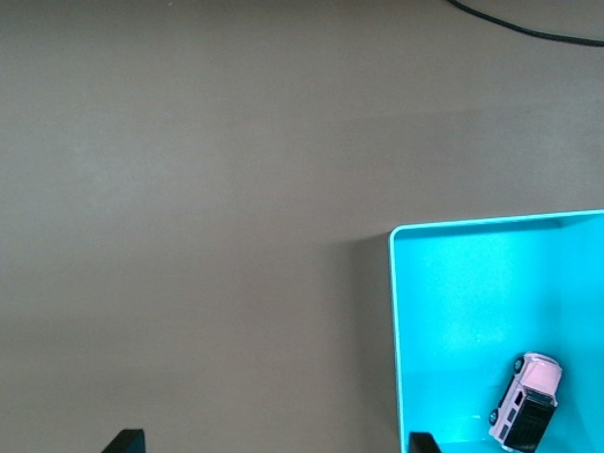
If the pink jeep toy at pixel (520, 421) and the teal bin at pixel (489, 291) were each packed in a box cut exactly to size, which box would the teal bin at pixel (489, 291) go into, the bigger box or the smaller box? The bigger box.
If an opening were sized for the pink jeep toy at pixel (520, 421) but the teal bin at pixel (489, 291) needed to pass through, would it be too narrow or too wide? Too narrow.
